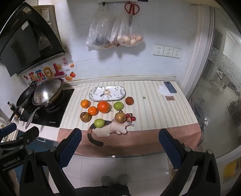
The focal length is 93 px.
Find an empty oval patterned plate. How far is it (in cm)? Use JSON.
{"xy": [122, 93], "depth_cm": 69.6}
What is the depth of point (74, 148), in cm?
8.9
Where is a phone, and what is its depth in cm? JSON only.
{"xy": [170, 86], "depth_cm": 73.9}
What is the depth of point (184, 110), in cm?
57.0
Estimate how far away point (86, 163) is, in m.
1.00
